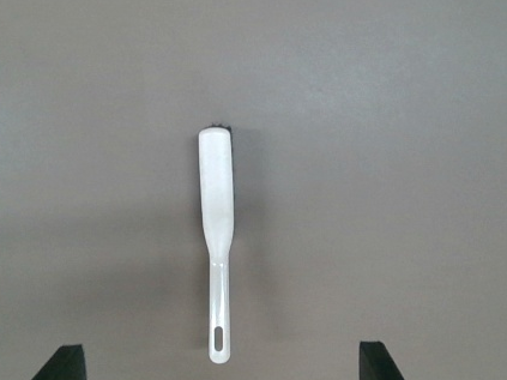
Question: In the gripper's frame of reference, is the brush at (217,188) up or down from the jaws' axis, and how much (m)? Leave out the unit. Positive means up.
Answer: +0.004

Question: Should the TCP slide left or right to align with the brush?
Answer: left

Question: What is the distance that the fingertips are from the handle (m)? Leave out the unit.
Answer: 0.420

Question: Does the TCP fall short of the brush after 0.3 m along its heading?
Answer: Yep

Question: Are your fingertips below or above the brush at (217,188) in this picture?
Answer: Below

